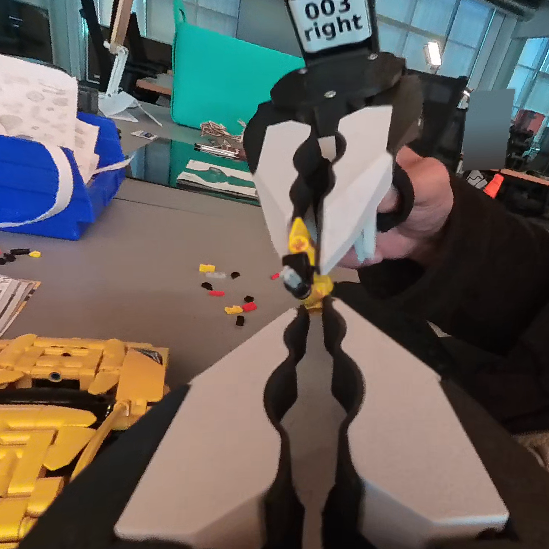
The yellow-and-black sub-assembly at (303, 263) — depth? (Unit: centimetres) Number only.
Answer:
14.4
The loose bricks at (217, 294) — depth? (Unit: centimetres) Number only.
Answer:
44.4
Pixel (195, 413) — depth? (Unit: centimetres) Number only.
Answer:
8.5
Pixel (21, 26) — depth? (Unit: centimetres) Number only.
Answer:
562.5
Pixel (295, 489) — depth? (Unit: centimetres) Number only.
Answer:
22.1
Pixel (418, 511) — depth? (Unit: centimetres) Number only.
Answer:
5.8
